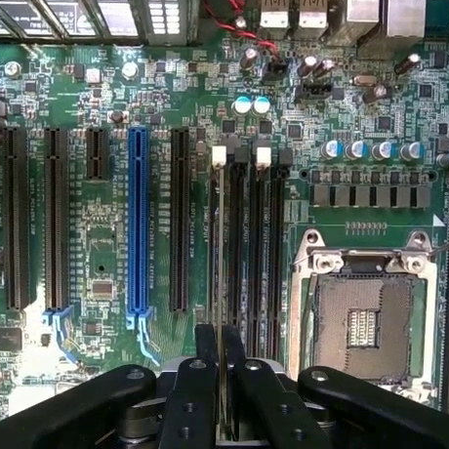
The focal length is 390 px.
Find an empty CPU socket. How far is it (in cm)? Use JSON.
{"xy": [361, 328], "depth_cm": 19.8}
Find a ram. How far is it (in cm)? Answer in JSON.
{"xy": [219, 254], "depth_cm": 18.8}
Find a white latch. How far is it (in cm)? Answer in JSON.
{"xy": [219, 156], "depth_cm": 17.6}
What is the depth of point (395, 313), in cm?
19.7
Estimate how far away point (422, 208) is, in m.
0.20
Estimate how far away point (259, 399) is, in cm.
8.9
